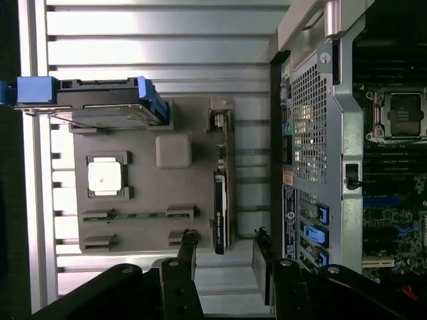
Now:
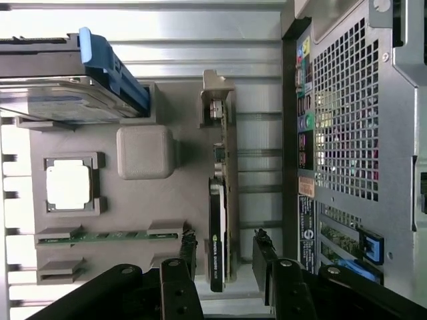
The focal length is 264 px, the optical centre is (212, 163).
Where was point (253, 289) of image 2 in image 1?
[248, 260]
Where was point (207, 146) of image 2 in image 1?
[212, 146]
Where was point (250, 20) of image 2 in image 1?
[245, 47]
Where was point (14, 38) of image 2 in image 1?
[95, 81]
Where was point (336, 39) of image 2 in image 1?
[305, 71]
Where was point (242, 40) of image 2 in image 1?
[239, 63]
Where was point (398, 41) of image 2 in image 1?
[336, 80]
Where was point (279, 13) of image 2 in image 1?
[268, 42]
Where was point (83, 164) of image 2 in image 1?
[116, 160]
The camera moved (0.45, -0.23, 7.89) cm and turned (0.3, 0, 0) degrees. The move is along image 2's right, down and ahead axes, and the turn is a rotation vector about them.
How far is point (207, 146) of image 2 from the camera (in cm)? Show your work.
Same point in image 1: (212, 146)
Lens distortion: small
Corrected for the turn = (212, 146) rotated by (-0.3, 0, 0) degrees = (212, 147)
Parallax in x = 212 - 207 = 5 px, too small to triangulate
Estimated depth ≈ 28.2 cm
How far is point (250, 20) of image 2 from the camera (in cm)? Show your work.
Same point in image 1: (245, 47)
Lens distortion: small
Corrected for the turn = (245, 47) rotated by (-0.3, 0, 0) degrees = (245, 49)
Parallax in y = 49 - 20 = 29 px
Pixels from centre = 49 - 163 = -114 px
Depth = (focal length × move down - pixels from centre × move ahead) / parallax = (264 × (-0.23) - (-114) × 7.89) / 29 = (-60.72 - (-899.46)) / 29 = 838.74 / 29 = 28.9 cm
